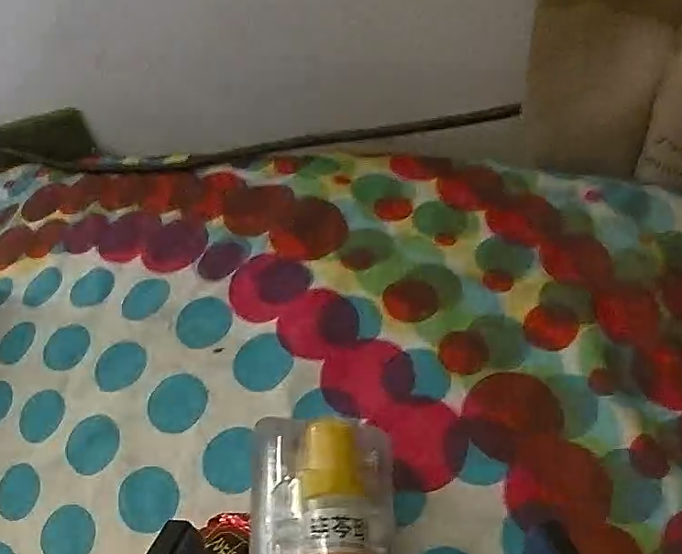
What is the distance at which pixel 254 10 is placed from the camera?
24.6 cm

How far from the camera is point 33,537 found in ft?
0.557

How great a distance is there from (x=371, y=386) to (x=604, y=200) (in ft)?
0.432

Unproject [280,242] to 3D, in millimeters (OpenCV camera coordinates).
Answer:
(-26, -15, 242)

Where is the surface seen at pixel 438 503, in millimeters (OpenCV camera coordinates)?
(30, 68, 159)

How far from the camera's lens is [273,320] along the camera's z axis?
21.6 centimetres

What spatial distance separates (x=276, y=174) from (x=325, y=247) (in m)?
0.059

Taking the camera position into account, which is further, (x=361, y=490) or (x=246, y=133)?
(x=246, y=133)

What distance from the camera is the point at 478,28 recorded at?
0.224 metres

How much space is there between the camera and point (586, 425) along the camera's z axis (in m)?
0.165

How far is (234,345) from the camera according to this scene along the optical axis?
212 mm

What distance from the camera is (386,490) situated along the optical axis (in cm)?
15.5

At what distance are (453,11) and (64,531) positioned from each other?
0.256 meters

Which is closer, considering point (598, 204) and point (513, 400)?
point (513, 400)

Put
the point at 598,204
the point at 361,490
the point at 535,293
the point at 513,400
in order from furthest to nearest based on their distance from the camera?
the point at 598,204, the point at 535,293, the point at 513,400, the point at 361,490

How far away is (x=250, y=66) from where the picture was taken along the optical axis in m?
0.269

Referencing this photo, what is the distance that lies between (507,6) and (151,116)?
0.662 feet

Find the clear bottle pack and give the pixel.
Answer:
(321, 546)
